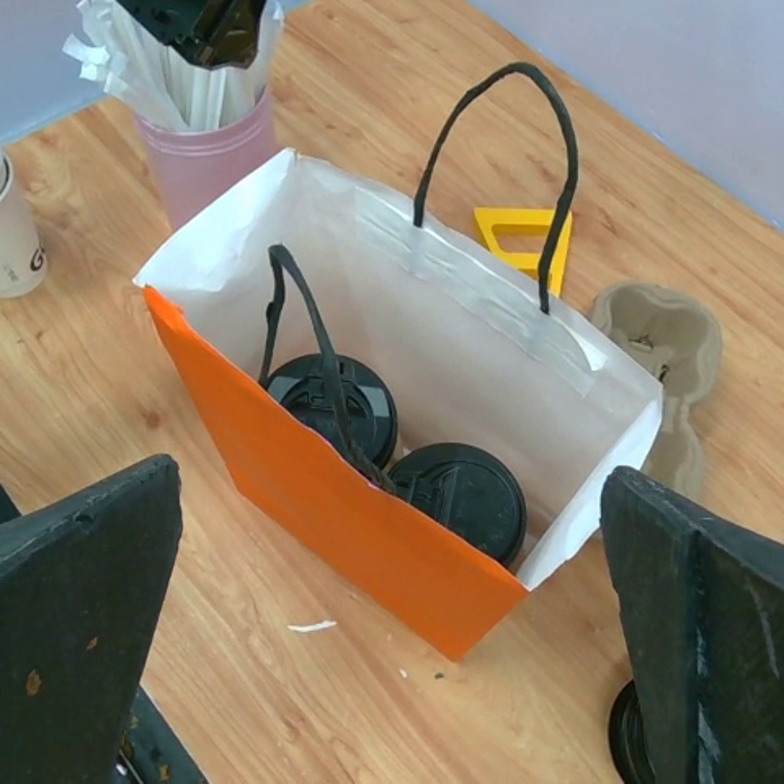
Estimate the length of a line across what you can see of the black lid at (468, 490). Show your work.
Physical size ~ 8.3 cm
Endpoints: (410, 452), (525, 529)
Size in pixels = sqrt((525 - 410)**2 + (529 - 452)**2) = 138 px
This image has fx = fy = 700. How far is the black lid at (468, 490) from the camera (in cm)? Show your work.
Depth = focal length * physical size / size in pixels = 700 * 8.3 / 138 = 42.1 cm
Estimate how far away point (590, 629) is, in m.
0.512
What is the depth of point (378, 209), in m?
0.350
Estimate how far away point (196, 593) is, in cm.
50.3
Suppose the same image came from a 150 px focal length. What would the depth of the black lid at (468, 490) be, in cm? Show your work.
Depth = focal length * physical size / size in pixels = 150 * 8.3 / 138 = 9.0 cm
